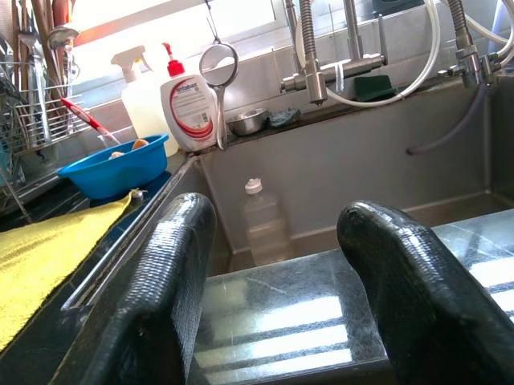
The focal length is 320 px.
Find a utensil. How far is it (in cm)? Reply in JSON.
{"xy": [220, 58], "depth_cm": 60.0}
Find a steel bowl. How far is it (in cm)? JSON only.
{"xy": [246, 123], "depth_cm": 59.1}
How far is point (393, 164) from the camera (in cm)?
60.8
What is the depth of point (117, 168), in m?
0.436
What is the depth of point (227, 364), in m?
0.132
